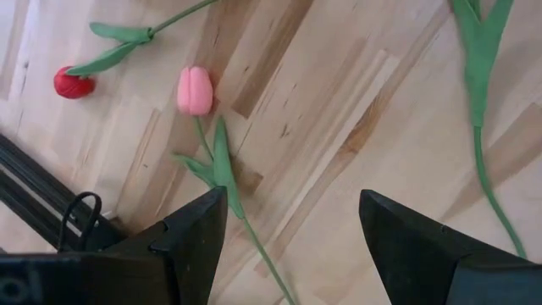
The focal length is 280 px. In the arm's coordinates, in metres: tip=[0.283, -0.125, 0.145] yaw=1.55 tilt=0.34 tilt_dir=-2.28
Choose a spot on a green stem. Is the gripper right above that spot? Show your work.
Green stem: at (480, 166)
Going straight down, the gripper lands at: (327, 154)
Gap right in the picture ≈ 0.121 m
Gap up in the picture ≈ -0.006 m
Picture right, in the arm's axes = (cos(yaw), sin(yaw)) = (cos(1.55), sin(1.55)) = (0.021, 1.000)
Picture up, in the arm's axes = (-sin(yaw), cos(yaw)) = (-1.000, 0.021)
Move = gap right × picture right + gap up × picture up = 0.121 × (0.021, 1.000) + (-0.006) × (-1.000, 0.021) = (0.009, 0.121) m
Goal = tip + move = (0.283, -0.125) + (0.009, 0.121) = (0.292, -0.004) m
Length of the move = √(0.009² + 0.121²) = 0.121 m
Lined up (within 0.02 m)? 0.121 ≥ 0.02, so no
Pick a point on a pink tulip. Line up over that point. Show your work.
Pink tulip: at (195, 89)
Going straight down, the gripper lands at: (327, 154)
Gap right in the picture ≈ -0.118 m
Gap up in the picture ≈ 0.060 m
Picture right, in the arm's axes = (cos(yaw), sin(yaw)) = (cos(1.55), sin(1.55)) = (0.021, 1.000)
Picture up, in the arm's axes = (-sin(yaw), cos(yaw)) = (-1.000, 0.021)
Move = gap right × picture right + gap up × picture up = -0.118 × (0.021, 1.000) + 0.060 × (-1.000, 0.021) = (-0.062, -0.117) m
Goal = tip + move = (0.283, -0.125) + (-0.062, -0.117) = (0.221, -0.242) m
Length of the move = √((-0.062)² + (-0.117)²) = 0.132 m
Already lined up (within 0.02 m)? 0.132 ≥ 0.02, so no
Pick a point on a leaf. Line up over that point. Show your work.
Leaf: at (113, 55)
Going straight down, the gripper lands at: (327, 154)
Gap right in the picture ≈ -0.223 m
Gap up in the picture ≈ 0.100 m
Picture right, in the arm's axes = (cos(yaw), sin(yaw)) = (cos(1.55), sin(1.55)) = (0.021, 1.000)
Picture up, in the arm's axes = (-sin(yaw), cos(yaw)) = (-1.000, 0.021)
Move = gap right × picture right + gap up × picture up = -0.223 × (0.021, 1.000) + 0.100 × (-1.000, 0.021) = (-0.105, -0.221) m
Goal = tip + move = (0.283, -0.125) + (-0.105, -0.221) = (0.178, -0.346) m
Length of the move = √((-0.105)² + (-0.221)²) = 0.245 m
Already lined up (within 0.02 m)? 0.245 ≥ 0.02, so no
